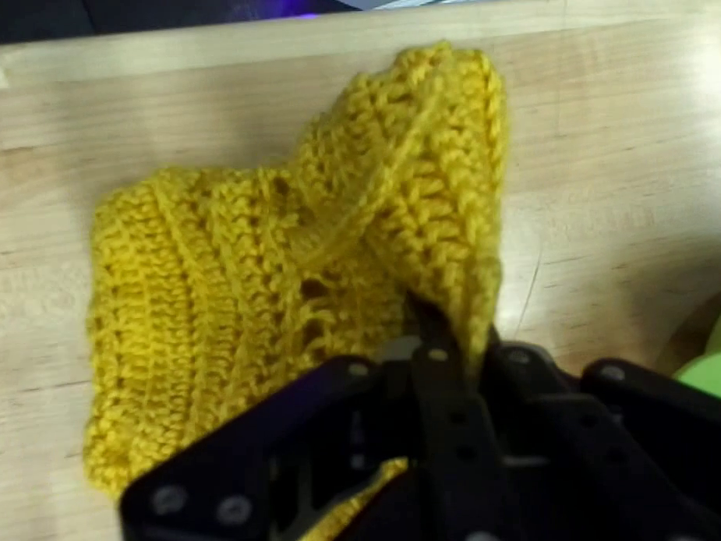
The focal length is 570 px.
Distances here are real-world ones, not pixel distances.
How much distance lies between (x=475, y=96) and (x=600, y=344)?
0.569ft

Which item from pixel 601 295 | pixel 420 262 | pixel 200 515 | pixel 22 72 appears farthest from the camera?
pixel 601 295

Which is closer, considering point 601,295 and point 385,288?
point 385,288

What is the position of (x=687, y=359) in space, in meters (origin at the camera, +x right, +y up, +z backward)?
(0.164, -0.045, -0.291)

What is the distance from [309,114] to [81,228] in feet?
0.37

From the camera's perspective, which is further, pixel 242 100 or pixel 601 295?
pixel 601 295

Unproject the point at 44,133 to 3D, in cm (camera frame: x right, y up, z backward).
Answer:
(-13.7, 5.9, -24.4)

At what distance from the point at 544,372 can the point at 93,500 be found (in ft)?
0.69

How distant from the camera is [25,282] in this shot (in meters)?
0.24

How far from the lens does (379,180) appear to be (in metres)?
0.15

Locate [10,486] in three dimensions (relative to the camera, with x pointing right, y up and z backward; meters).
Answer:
(-0.149, -0.092, -0.239)

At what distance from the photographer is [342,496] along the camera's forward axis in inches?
4.59

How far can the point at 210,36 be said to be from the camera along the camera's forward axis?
0.842 ft

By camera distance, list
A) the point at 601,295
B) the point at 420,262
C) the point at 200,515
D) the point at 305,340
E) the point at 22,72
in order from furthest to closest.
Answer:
the point at 601,295
the point at 22,72
the point at 305,340
the point at 420,262
the point at 200,515

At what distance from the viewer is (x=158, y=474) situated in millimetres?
89

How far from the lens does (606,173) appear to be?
0.29 meters

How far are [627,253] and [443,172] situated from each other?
17.7 centimetres

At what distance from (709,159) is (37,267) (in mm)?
326

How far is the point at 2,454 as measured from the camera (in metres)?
0.24

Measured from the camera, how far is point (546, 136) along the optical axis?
0.930ft

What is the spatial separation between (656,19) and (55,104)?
291 millimetres

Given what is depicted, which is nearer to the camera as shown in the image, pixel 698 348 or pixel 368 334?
pixel 368 334

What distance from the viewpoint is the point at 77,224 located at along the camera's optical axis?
9.69 inches
